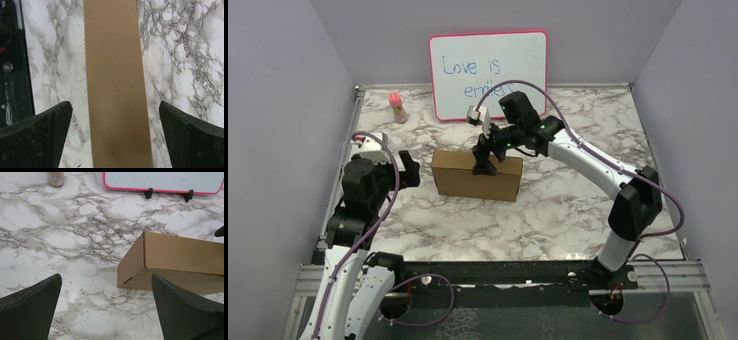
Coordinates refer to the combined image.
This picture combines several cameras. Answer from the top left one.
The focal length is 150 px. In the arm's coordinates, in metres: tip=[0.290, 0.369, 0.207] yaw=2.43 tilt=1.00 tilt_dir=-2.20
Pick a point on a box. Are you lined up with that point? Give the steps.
Box: pixel (118, 88)
Where the gripper would land if it went straight down: (115, 104)
Offset right in the picture ≈ 0.003 m
Offset up in the picture ≈ 0.017 m
Picture right, in the arm's axes = (cos(yaw), sin(yaw)) = (cos(2.43), sin(2.43)) = (-0.757, 0.653)
Picture up, in the arm's axes = (-sin(yaw), cos(yaw)) = (-0.653, -0.757)
Move = offset right · picture right + offset up · picture up = 0.003 · (-0.757, 0.653) + 0.017 · (-0.653, -0.757) = (-0.013, -0.011) m
Target = tip + move = (0.290, 0.369) + (-0.013, -0.011) = (0.277, 0.358) m
Distance to move = √((-0.013)² + (-0.011)²) = 0.017 m
Lined up (within 0.02 m)? 0.017 < 0.02, so yes
